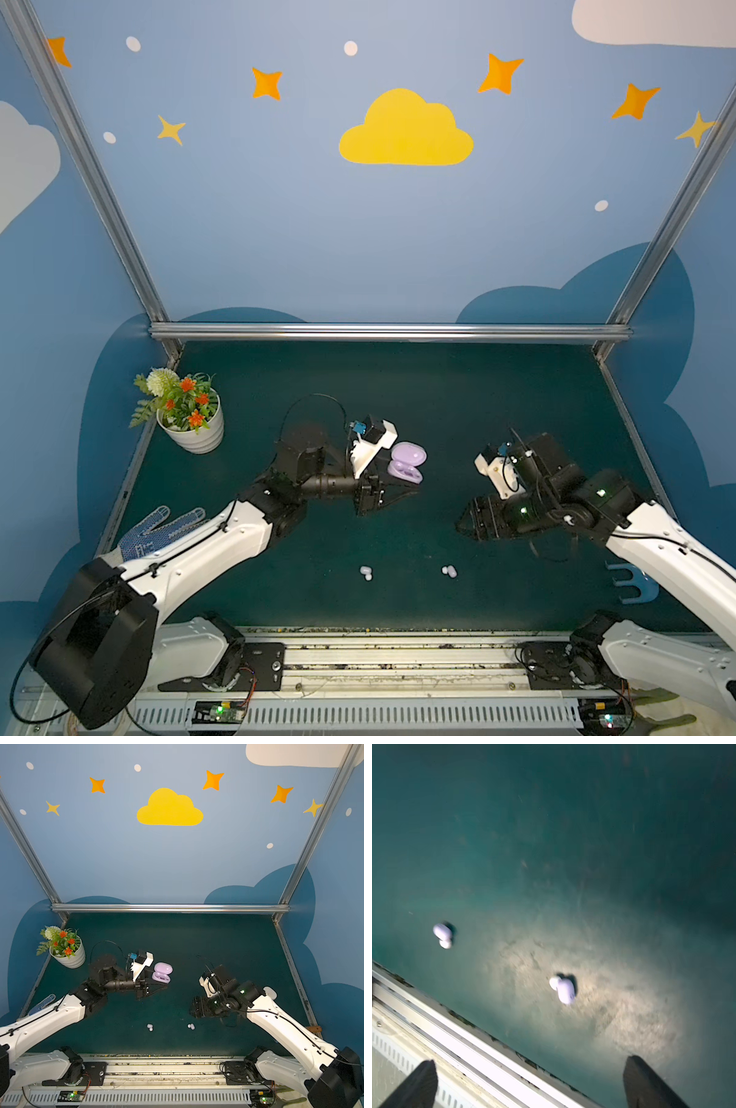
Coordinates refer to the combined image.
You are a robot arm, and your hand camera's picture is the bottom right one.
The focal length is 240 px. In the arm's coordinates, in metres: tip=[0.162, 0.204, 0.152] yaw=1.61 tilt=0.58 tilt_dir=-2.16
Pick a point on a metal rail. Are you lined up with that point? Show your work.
Metal rail: pixel (475, 1034)
Going straight down, the gripper lands at: (591, 974)
Offset right in the image: about -0.140 m
Offset up in the image: about -0.094 m
Image right, in the arm's axes = (cos(yaw), sin(yaw)) = (cos(1.61), sin(1.61)) = (-0.039, 0.999)
Image up, in the arm's axes = (-sin(yaw), cos(yaw)) = (-0.999, -0.039)
Move = offset right * image right + offset up * image up = -0.140 * (-0.039, 0.999) + (-0.094) * (-0.999, -0.039) = (0.099, -0.136) m
Target = tip + move = (0.162, 0.204) + (0.099, -0.136) = (0.261, 0.068) m
Length of the move = sqrt(0.099^2 + (-0.136)^2) = 0.168 m
Lined up (within 0.02 m)? 0.168 >= 0.02, so no
